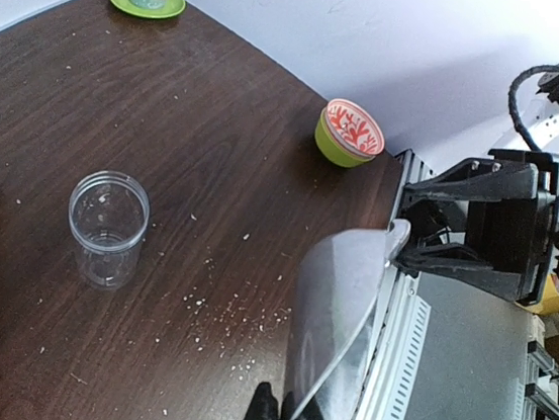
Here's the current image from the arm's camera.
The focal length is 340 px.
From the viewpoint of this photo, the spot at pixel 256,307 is 37.5 centimeters away.
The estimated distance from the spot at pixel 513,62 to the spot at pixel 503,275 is 56.0 centimeters.
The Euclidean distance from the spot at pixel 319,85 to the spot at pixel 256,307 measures 51.5 centimeters.
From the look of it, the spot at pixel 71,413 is 23.2 centimeters from the camera.
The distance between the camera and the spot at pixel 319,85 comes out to 70.4 centimeters.
